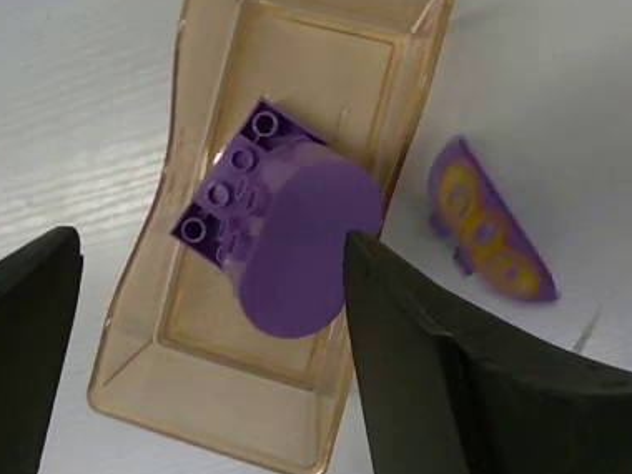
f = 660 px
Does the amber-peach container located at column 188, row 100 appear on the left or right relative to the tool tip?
left

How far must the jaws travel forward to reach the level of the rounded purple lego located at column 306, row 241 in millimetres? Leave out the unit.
29

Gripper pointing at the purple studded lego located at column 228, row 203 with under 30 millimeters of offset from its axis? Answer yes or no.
no

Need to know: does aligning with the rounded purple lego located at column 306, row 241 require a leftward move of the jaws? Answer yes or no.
no

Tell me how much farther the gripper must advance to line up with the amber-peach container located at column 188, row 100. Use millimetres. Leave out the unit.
89

